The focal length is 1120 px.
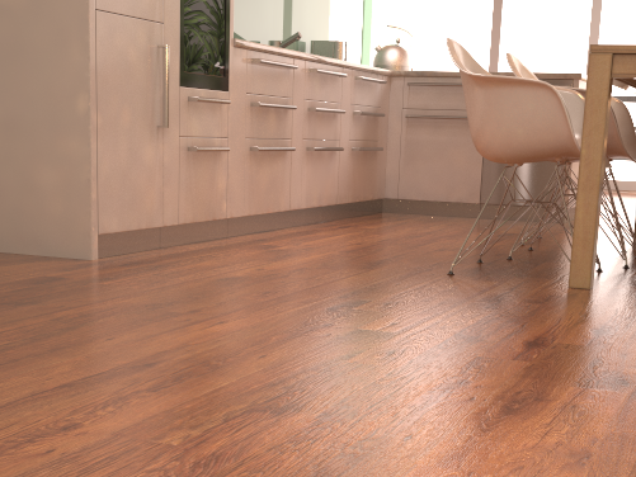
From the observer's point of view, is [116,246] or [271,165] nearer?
[116,246]

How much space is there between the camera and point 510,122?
13.4 feet

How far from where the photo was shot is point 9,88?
4.32 metres

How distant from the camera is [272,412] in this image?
2.00 metres

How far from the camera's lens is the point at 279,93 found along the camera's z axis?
19.0ft

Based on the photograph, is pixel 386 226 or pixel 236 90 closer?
pixel 236 90

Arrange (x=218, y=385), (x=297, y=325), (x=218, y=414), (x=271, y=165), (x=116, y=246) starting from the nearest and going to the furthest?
(x=218, y=414)
(x=218, y=385)
(x=297, y=325)
(x=116, y=246)
(x=271, y=165)

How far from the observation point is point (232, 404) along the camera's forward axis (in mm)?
2063

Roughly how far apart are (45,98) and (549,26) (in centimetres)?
869

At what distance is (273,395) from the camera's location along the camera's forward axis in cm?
215

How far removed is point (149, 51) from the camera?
4567mm

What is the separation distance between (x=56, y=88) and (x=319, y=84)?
2272mm

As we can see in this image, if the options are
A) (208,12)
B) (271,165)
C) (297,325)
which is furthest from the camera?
(271,165)

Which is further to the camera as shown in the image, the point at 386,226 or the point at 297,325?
the point at 386,226

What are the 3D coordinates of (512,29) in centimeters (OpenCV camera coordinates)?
(204, -215, 1223)

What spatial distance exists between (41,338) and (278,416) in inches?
35.2

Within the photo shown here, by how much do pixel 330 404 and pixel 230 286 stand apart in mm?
1622

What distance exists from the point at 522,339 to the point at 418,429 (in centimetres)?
101

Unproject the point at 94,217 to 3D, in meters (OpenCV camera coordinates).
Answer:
(-0.84, -0.07, 4.25)

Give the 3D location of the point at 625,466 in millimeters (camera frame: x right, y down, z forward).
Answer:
(486, 359, 1745)

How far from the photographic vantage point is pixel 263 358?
250 cm

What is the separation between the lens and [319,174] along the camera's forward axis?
20.9ft

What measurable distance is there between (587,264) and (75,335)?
195cm
